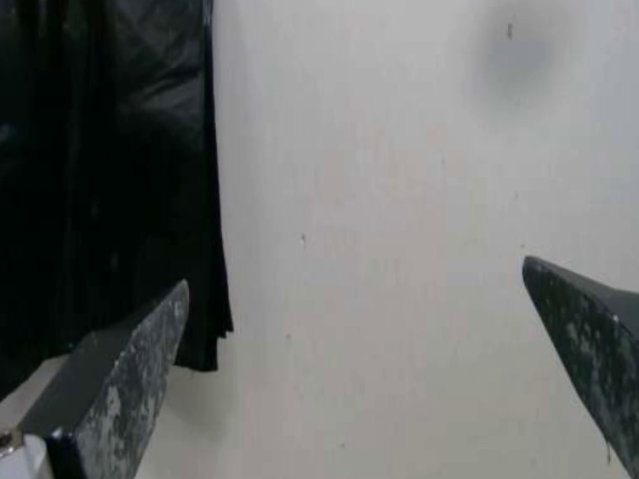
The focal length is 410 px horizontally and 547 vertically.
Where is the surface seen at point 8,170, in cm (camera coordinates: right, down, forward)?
(-25.1, -4.2, 33.2)

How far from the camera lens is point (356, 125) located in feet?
1.397

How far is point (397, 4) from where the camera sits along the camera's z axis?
416 millimetres

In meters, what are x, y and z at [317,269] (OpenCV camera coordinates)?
(-0.002, 0.023, 0.436)

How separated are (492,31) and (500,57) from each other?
22mm

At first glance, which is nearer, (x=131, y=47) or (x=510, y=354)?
(x=131, y=47)

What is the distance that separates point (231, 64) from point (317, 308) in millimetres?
207

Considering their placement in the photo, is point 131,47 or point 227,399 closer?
point 131,47

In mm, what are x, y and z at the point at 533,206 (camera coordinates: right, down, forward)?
(228, -27, 438)

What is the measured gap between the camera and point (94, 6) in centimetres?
34.0

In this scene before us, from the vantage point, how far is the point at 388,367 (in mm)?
448

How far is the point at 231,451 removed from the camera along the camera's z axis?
1.486 feet

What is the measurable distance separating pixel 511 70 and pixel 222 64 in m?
0.297

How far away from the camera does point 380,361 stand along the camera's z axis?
44.7 centimetres

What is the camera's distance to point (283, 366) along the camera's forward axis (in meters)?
0.444

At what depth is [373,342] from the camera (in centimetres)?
44.5

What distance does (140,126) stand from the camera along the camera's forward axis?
34.2 cm

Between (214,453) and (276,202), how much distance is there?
0.219 m

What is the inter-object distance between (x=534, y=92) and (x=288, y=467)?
401mm

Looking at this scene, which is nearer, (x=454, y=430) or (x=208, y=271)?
(x=208, y=271)

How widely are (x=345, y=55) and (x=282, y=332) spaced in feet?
0.739
